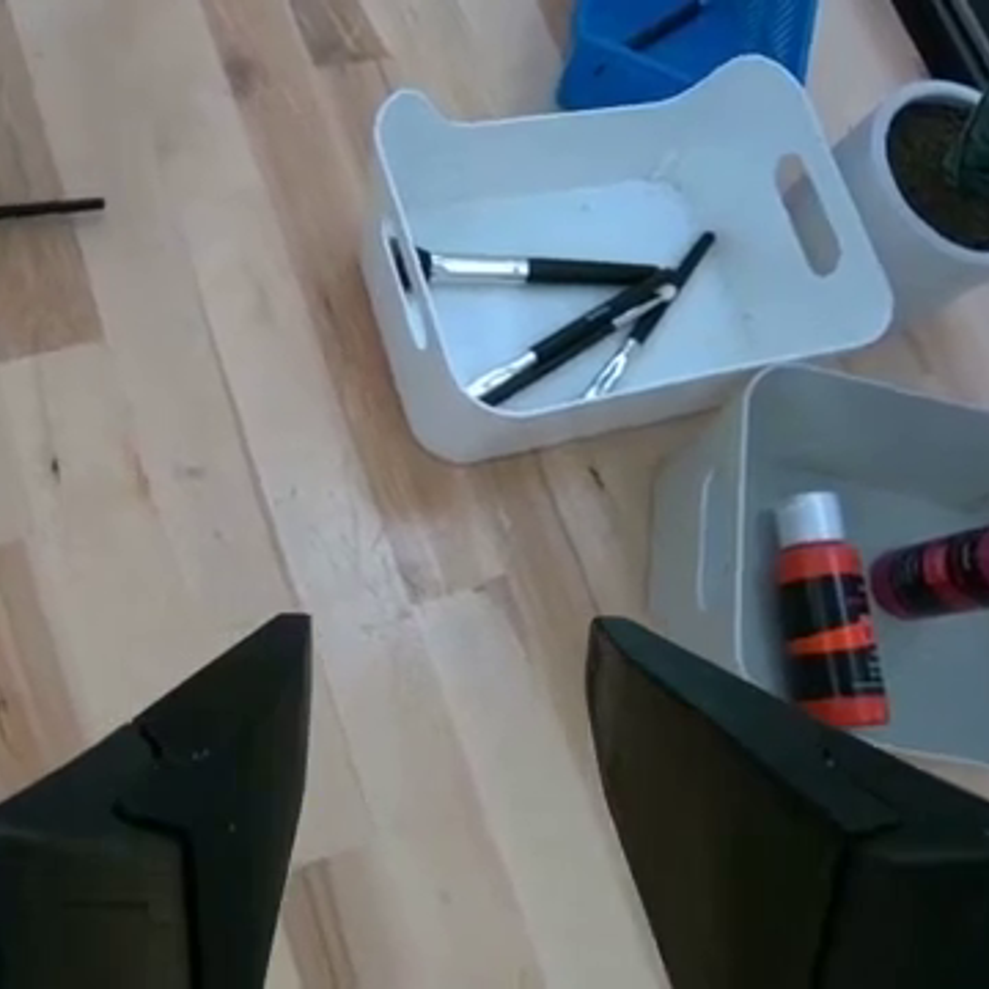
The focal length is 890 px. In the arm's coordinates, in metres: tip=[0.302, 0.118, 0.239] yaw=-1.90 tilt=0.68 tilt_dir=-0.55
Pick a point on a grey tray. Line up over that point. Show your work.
Grey tray: pixel (987, 679)
Where the gripper would land: (284, 738)
Offset right in the picture: about 0.326 m
Offset up in the picture: about 0.029 m
Picture right, in the arm's axes = (cos(yaw), sin(yaw)) = (cos(-1.90), sin(-1.90)) = (-0.323, -0.946)
Picture up, in the arm's axes = (-sin(yaw), cos(yaw)) = (0.946, -0.323)
Move = offset right * picture right + offset up * picture up = 0.326 * (-0.323, -0.946) + 0.029 * (0.946, -0.323) = (-0.078, -0.318) m
Target = tip + move = (0.302, 0.118) + (-0.078, -0.318) = (0.224, -0.200) m
Distance to move = sqrt((-0.078)^2 + (-0.318)^2) = 0.327 m
Lined up to begin with (within 0.02 m)? 0.327 >= 0.02, so no
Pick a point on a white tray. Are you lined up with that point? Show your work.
White tray: pixel (548, 193)
Where the gripper would land: (284, 738)
Offset right in the picture: about 0.120 m
Offset up in the picture: about 0.258 m
Picture right, in the arm's axes = (cos(yaw), sin(yaw)) = (cos(-1.90), sin(-1.90)) = (-0.323, -0.946)
Picture up, in the arm's axes = (-sin(yaw), cos(yaw)) = (0.946, -0.323)
Move = offset right * picture right + offset up * picture up = 0.120 * (-0.323, -0.946) + 0.258 * (0.946, -0.323) = (0.205, -0.197) m
Target = tip + move = (0.302, 0.118) + (0.205, -0.197) = (0.507, -0.079) m
Distance to move = sqrt(0.205^2 + (-0.197)^2) = 0.284 m
Lined up (within 0.02 m)? 0.284 >= 0.02, so no
